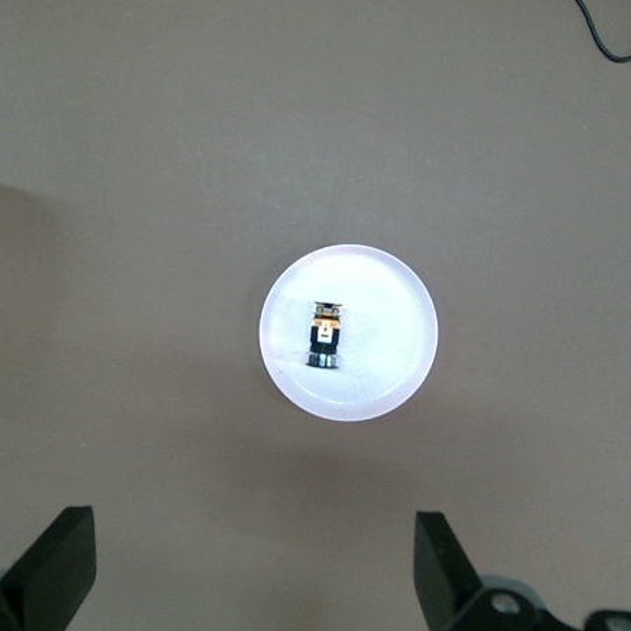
[INFO] fingertips to the white plate at pixel (387, 331) along approach axis: 418 mm
[INFO] claw alignment to the white plate at pixel (387, 331): right by 112 mm and up by 5 mm
